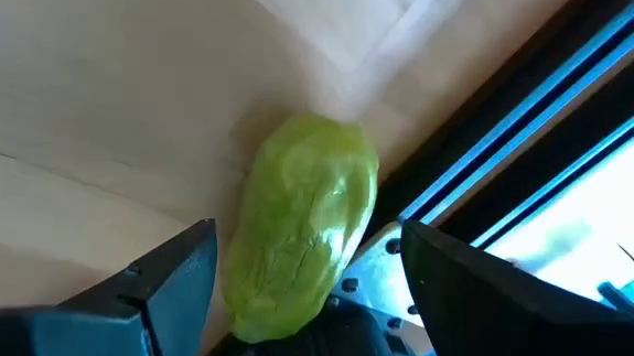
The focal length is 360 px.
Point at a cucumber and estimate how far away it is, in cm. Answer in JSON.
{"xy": [309, 226], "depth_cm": 11.3}
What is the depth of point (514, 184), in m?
0.163
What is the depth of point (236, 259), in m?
0.129
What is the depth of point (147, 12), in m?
0.107
